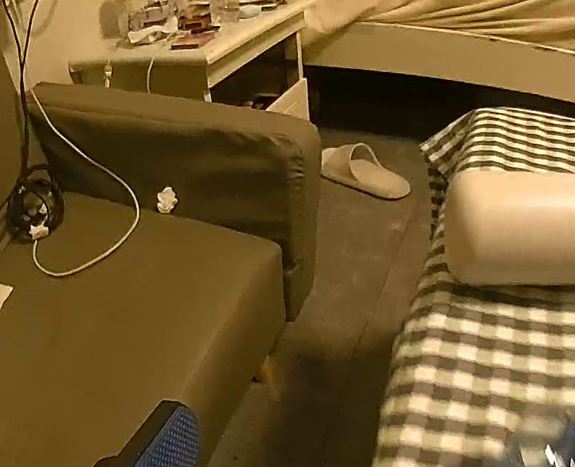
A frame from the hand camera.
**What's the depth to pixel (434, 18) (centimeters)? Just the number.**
112.5

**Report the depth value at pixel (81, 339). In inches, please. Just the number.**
22.0

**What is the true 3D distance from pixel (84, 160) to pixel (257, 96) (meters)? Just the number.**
0.556

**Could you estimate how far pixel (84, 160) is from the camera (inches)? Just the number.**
30.7

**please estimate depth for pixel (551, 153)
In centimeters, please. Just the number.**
39.3

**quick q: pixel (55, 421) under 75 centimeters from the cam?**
yes

